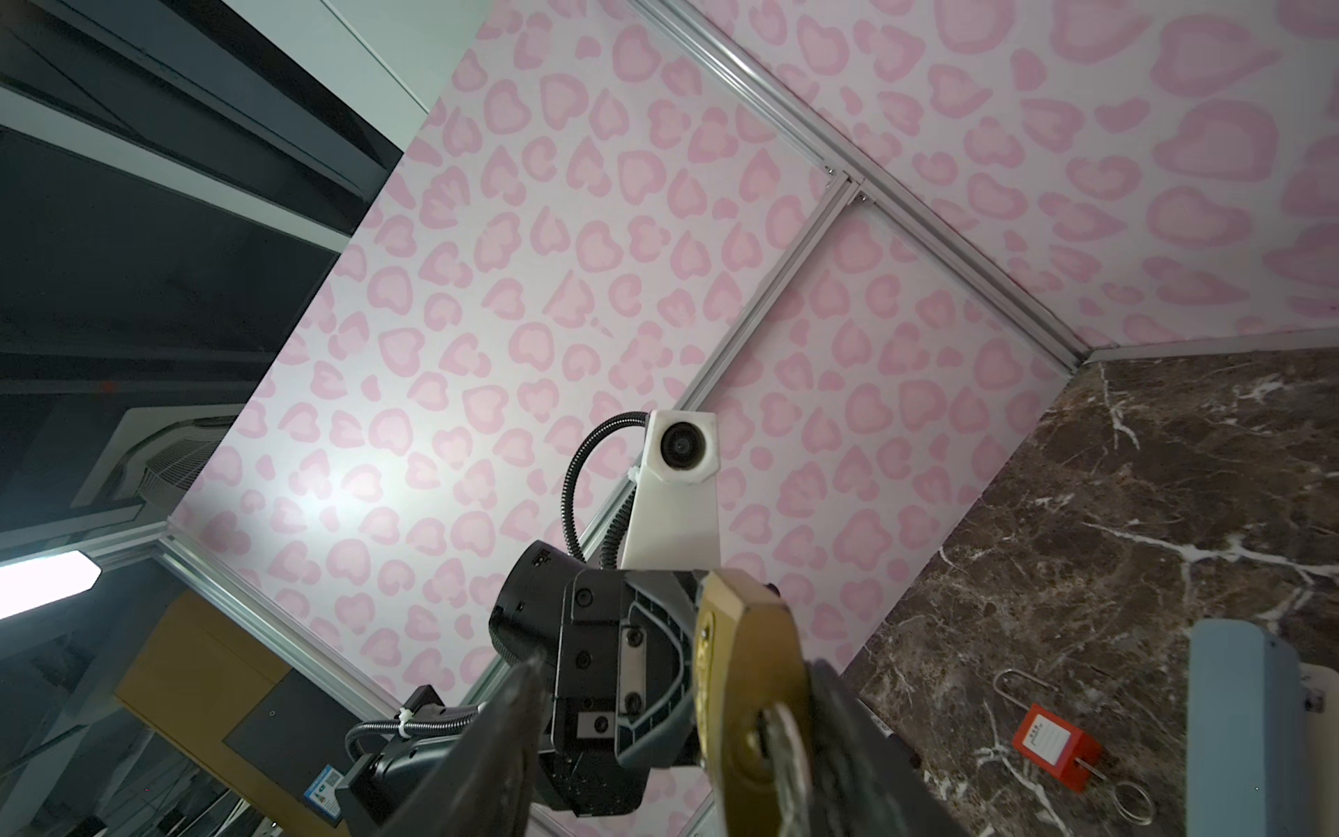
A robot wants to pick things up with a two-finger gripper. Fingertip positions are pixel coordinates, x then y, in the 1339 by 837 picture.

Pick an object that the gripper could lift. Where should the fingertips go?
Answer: [[1047, 790], [1082, 718]]

